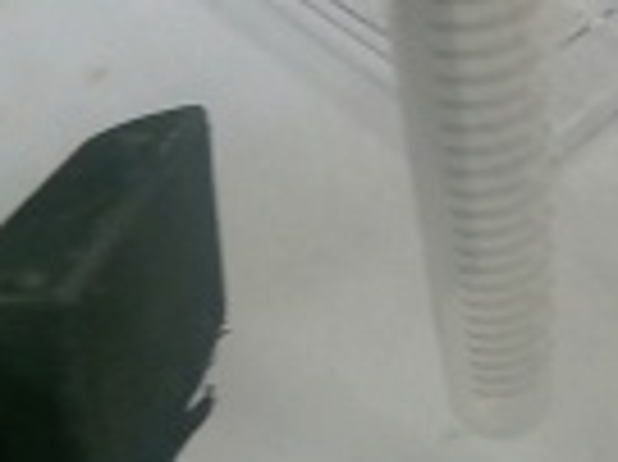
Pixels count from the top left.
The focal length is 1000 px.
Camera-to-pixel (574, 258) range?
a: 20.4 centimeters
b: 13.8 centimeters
a: 20.4 centimeters
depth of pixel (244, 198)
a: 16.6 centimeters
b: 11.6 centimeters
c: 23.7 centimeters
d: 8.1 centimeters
c: 23.7 centimeters
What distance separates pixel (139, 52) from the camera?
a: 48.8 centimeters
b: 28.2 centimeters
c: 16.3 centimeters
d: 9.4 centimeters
b: 28.2 centimeters
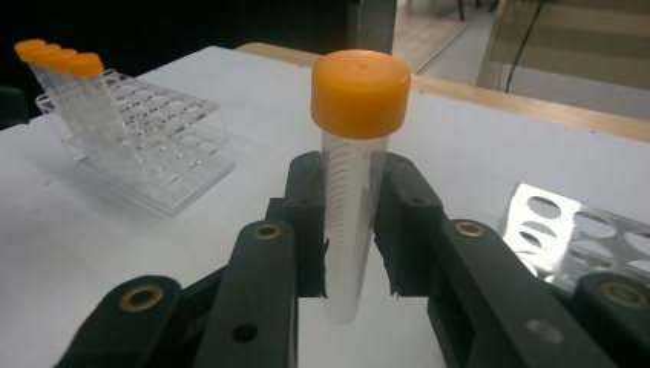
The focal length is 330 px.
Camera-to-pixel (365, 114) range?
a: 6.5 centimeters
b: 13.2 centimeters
a: 6.5 centimeters
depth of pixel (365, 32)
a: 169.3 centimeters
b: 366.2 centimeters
a: 169.3 centimeters
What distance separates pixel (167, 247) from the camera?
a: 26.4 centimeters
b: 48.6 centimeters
a: 26.4 centimeters
